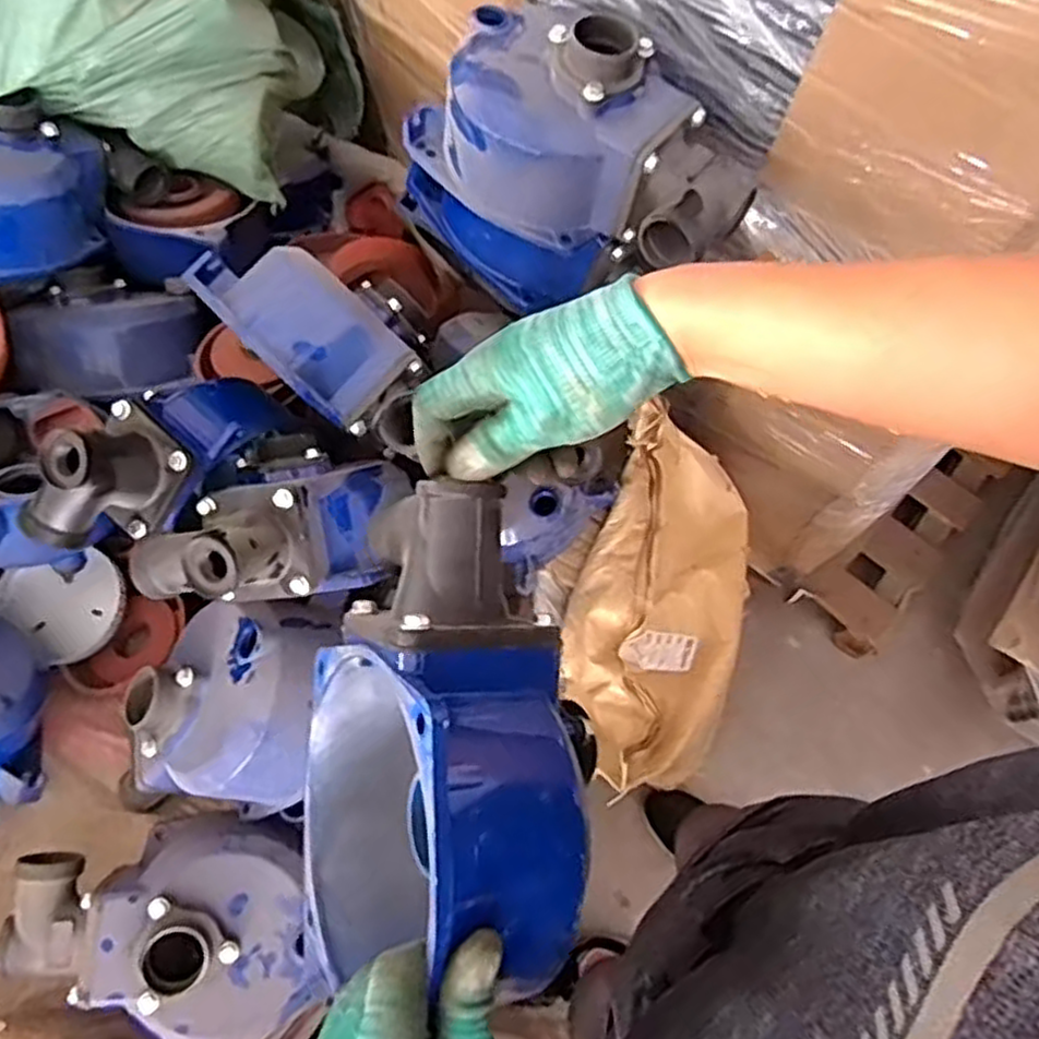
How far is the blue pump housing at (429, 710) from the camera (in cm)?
48.7
